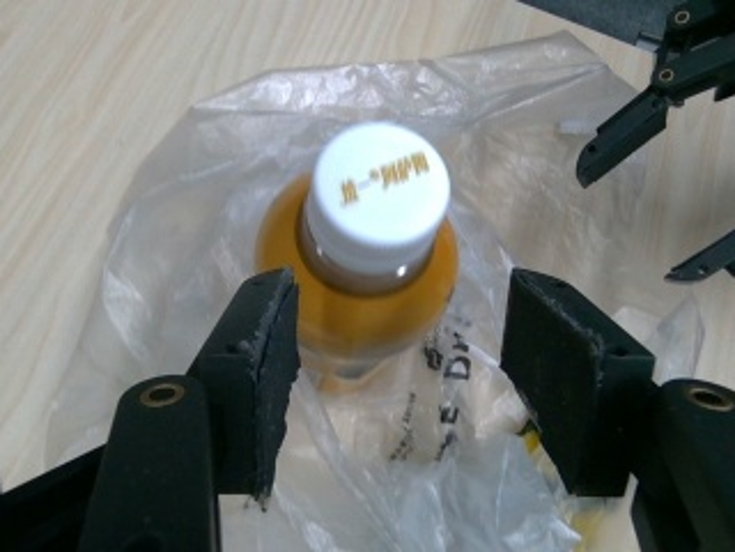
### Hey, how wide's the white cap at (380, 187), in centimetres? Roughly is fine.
Approximately 3 centimetres.

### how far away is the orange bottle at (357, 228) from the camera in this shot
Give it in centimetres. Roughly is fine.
Looks like 10 centimetres.

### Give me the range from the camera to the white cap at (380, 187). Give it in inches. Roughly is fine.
Approximately 4 inches.

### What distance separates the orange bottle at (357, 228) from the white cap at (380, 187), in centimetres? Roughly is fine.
approx 1 centimetre

